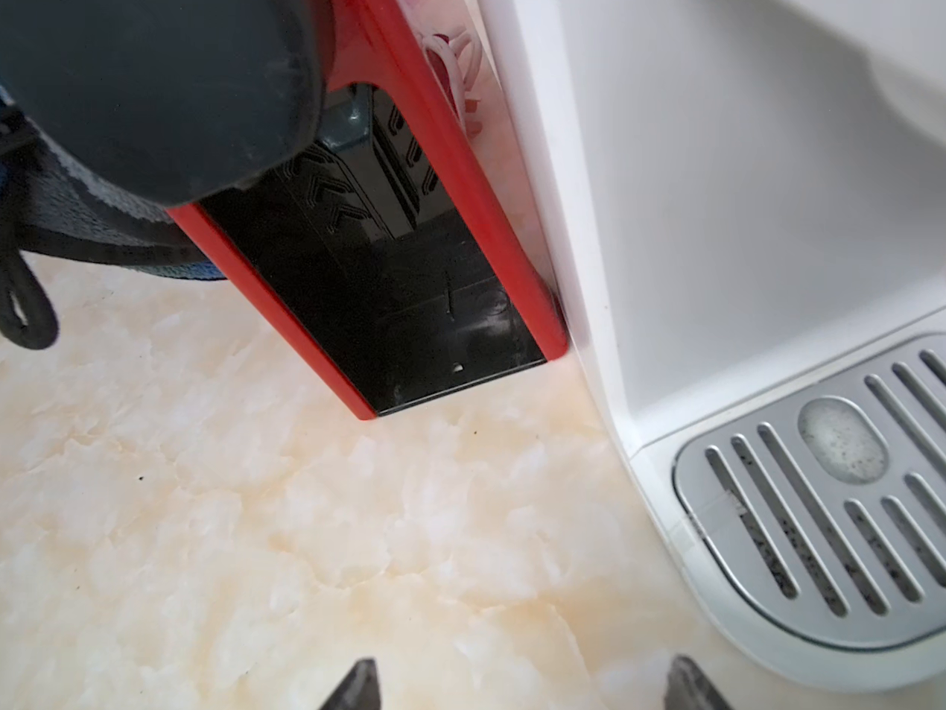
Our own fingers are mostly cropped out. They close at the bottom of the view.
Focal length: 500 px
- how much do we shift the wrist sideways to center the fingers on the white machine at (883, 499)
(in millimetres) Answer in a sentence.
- The off-center distance of the white machine at (883, 499) from the gripper centerline is 104 millimetres right.
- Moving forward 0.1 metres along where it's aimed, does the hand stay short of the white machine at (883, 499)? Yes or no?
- no
